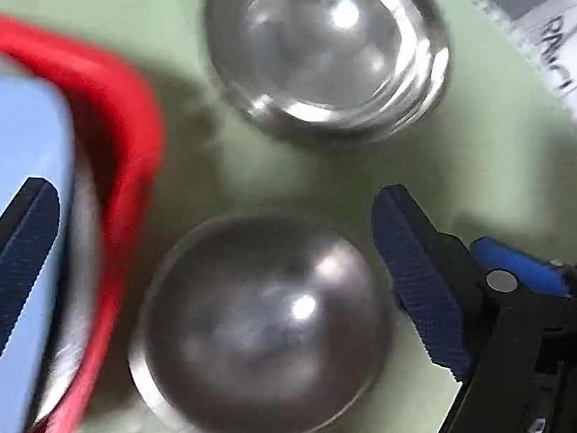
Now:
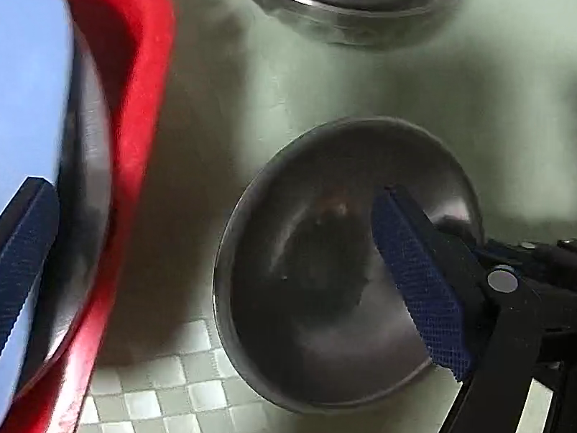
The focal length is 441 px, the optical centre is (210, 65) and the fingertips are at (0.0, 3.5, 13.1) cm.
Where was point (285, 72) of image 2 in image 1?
[254, 171]
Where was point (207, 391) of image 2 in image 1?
out of view
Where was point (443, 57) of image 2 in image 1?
[405, 164]
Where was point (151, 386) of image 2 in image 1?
[111, 432]
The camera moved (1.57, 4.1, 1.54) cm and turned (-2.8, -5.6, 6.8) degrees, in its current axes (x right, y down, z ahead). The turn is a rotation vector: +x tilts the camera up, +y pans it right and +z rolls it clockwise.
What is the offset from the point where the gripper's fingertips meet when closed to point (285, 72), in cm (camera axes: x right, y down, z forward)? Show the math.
Match in image 1: (254, 171)
Lens distortion: small
Corrected for the turn = (254, 171) rotated by (2.8, 5.6, -6.8) degrees = (308, 141)
Parallax in y = 141 − 72 = 69 px
Pixels from centre = 141 − 65 = 76 px
Depth = (focal length × move down − pixels from centre × move ahead) / parallax = (441 × 4.1 − 76 × 1.54) / 69 = (1808.1 − 117.04) / 69 = 1691.06 / 69 = 24.5 cm
Right of the camera = (x − centre x) × depth / focal length = (285 − 210) × 24.5 / 441 = 4.2 cm
Down from the camera = (y − centre y) × depth / focal length = (72 − 65) × 24.5 / 441 = 0.4 cm
Offset = (right, down, depth) − fingertips = (4.2, 0.4, 24.5) − (0.0, 3.5, 13.1) = (4.2, -3.1, 11.4) cm
If I closed now, would that point be between the fingertips? no
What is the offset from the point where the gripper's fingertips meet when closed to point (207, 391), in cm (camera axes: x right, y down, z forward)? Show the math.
Match in image 1: out of view, so can't triangulate
Depth by eye ≈ 17.1 cm
Right of the camera ≈ -0.1 cm
Down from the camera ≈ 15.8 cm
Offset = (right, down, depth) − fingertips = (-0.1, 15.8, 17.1) − (0.0, 3.5, 13.1) = (-0.1, 12.3, 4.0) cm
If I closed now, would that point be between the fingertips? no
